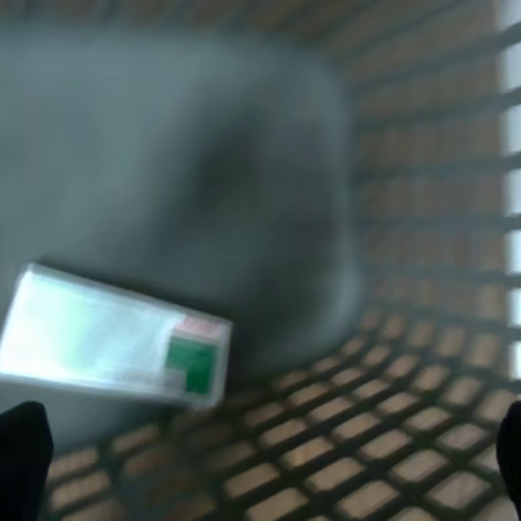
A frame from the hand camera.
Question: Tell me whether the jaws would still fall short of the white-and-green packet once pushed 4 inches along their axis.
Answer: yep

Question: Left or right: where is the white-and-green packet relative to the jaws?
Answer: left

